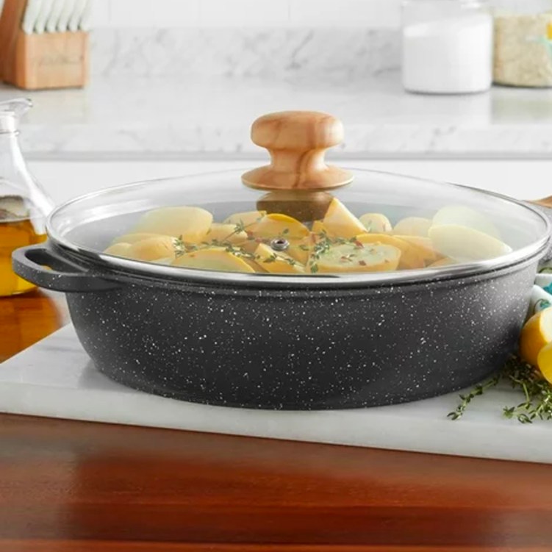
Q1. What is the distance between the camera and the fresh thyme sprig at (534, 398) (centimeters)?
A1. The camera is 117.5 cm from the fresh thyme sprig at (534, 398).

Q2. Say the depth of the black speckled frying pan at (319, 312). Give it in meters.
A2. It's 1.109 m away.

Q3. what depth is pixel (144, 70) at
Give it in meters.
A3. Approximately 2.795 m.

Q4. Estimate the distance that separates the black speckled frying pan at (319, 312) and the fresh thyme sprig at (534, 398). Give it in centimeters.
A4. Around 15.1 cm.

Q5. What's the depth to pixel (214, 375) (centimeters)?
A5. Depth: 114.4 cm.

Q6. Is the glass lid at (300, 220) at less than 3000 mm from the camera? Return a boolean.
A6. True

